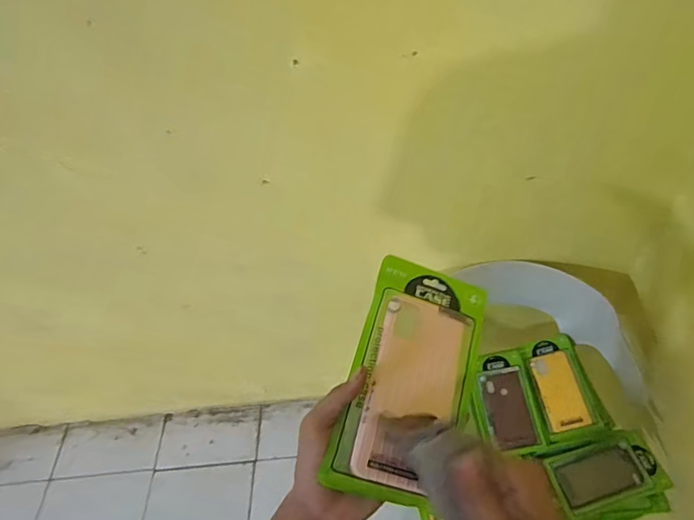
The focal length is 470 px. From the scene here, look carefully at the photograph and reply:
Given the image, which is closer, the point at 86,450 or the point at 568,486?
the point at 568,486

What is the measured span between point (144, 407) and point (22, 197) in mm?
748

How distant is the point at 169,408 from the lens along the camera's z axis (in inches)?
65.35

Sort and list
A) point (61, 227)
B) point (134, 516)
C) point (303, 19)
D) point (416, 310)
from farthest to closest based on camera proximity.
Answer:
point (134, 516) > point (61, 227) > point (303, 19) > point (416, 310)

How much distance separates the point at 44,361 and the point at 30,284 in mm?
294

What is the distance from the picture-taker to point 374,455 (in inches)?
15.11

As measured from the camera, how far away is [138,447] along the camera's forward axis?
162.7 cm

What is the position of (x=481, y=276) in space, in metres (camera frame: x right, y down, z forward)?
(0.286, 0.036, 0.953)

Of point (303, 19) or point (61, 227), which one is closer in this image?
point (303, 19)

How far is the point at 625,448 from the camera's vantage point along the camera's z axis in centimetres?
84.4

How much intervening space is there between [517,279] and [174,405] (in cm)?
123.0

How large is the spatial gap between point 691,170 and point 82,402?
1.80 metres

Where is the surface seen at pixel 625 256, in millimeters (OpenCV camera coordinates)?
(599, -6, 923)

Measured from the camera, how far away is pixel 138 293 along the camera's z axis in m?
1.44

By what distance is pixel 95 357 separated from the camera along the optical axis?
1.63 m

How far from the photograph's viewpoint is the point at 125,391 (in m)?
1.65

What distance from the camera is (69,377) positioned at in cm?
166.2

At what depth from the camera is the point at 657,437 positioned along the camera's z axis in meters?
0.94

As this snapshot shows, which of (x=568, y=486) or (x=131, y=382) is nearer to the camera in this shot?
(x=568, y=486)

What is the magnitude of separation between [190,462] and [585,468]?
120.8 centimetres

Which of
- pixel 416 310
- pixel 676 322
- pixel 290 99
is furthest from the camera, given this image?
pixel 290 99

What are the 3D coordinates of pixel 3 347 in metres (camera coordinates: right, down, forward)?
(-1.016, 0.262, 1.625)

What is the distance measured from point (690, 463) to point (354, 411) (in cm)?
85.2
